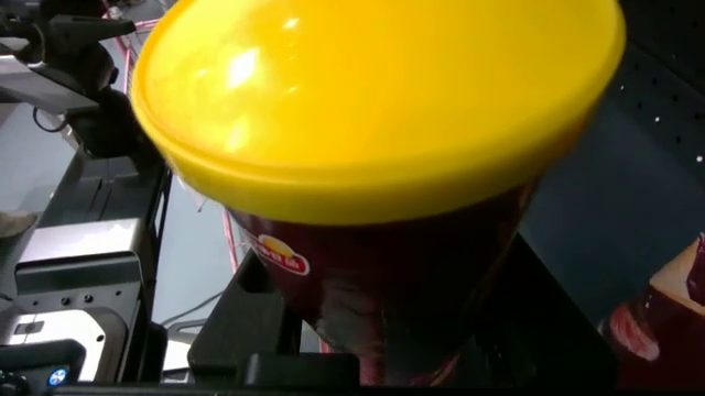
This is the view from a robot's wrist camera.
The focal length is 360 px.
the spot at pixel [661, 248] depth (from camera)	10.0 in
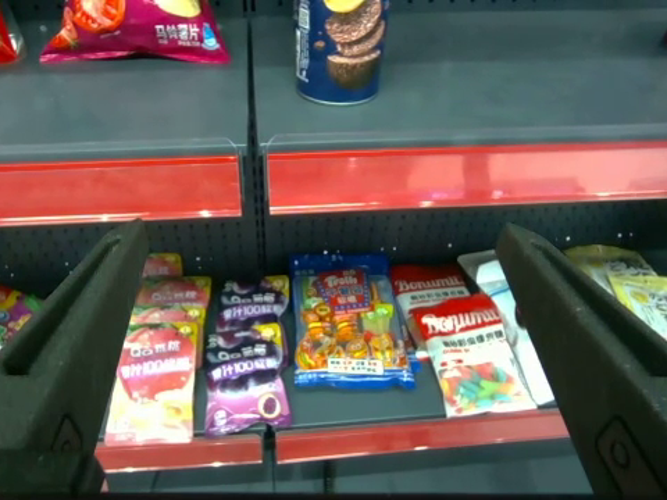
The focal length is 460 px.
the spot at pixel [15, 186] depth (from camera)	10.9 in
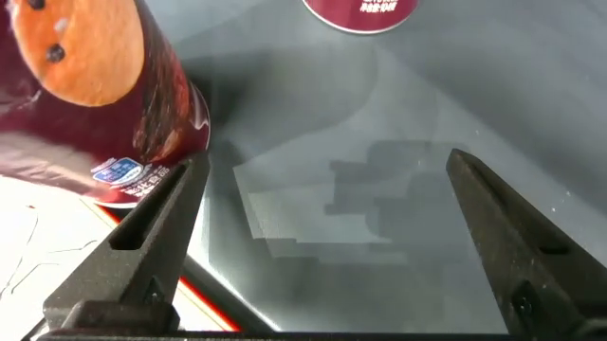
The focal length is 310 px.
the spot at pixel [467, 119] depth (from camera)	5.9 in
